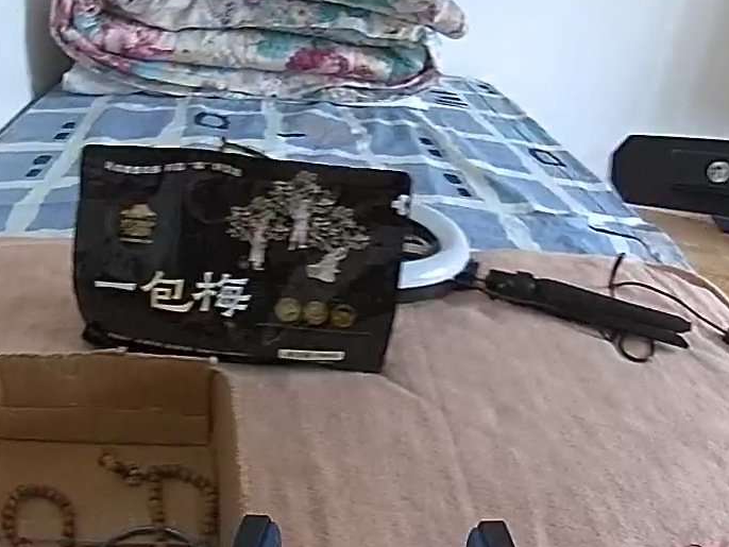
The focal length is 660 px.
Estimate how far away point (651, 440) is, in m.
0.49
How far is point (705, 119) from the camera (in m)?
1.77
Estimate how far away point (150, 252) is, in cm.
43.7
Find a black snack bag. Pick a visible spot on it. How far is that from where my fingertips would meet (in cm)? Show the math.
Where the fingertips would meet: pixel (367, 540), depth ≈ 13.1 cm
Black snack bag: pixel (216, 254), depth ≈ 44.7 cm
Ahead = object depth − fingertip depth = 44.7 − 13.1 = 31.6 cm
Right of the fingertips ≈ -10.6 cm
Down from the fingertips ≈ -11.6 cm
Distance = √(ahead² + right² + down²) = √(31.6² + (-10.6)² + (-11.6)²) = 35.3 cm
